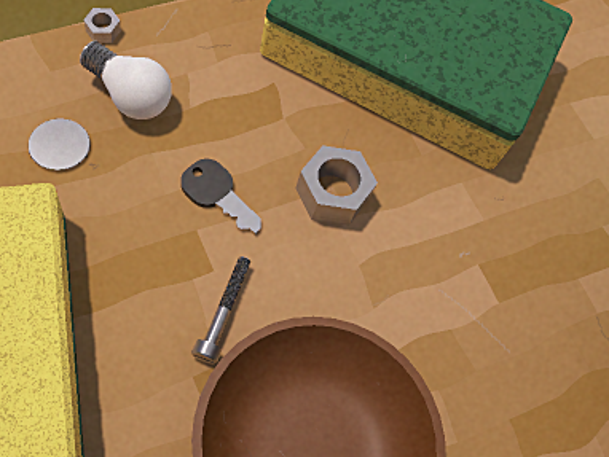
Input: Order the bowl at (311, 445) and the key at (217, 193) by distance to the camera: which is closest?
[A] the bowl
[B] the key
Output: A
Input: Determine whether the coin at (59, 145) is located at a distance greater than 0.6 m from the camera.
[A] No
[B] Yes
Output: A
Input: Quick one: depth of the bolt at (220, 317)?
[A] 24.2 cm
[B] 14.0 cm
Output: A
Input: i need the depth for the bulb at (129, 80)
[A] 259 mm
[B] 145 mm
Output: A
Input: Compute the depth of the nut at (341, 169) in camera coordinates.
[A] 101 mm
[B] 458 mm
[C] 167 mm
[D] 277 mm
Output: D
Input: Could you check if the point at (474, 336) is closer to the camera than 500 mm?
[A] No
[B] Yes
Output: B
